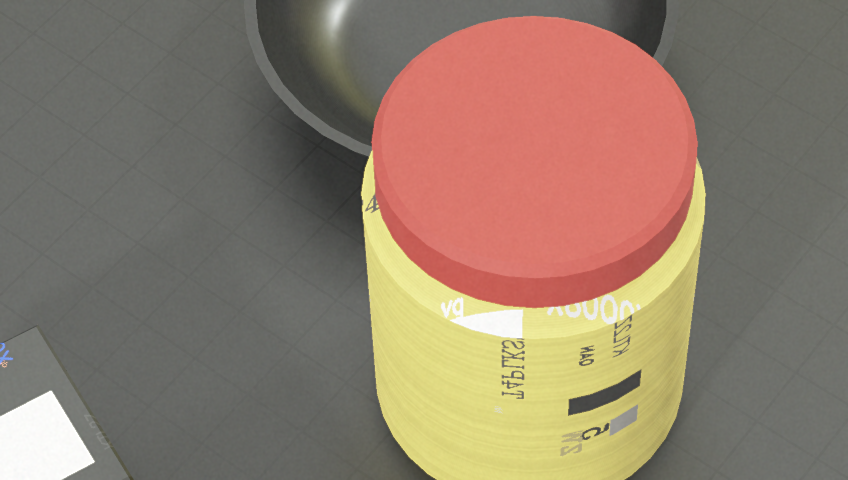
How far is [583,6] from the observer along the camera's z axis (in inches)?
24.91

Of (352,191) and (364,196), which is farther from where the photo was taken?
(352,191)

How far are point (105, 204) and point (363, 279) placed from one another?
6.9 cm

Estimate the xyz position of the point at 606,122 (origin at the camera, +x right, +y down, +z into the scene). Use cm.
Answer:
(3.7, -2.4, 49.6)

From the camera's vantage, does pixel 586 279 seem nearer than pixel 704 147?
Yes

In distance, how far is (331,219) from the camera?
0.604 m

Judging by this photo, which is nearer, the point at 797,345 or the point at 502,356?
the point at 502,356

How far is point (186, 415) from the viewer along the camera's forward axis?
1.882 feet

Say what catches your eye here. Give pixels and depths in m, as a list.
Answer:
- jar (532, 252): 0.479 m

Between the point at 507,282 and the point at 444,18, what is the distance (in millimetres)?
168

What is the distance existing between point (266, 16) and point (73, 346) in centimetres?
9.8

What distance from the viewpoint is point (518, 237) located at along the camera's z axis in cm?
48.1

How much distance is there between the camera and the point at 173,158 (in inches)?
24.25

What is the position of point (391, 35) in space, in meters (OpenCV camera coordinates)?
(-0.008, -0.053, 0.632)

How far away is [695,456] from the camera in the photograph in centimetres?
56.4

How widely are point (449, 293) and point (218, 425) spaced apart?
0.100m

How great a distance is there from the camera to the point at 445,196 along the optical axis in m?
0.487

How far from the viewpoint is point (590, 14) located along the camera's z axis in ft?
2.070
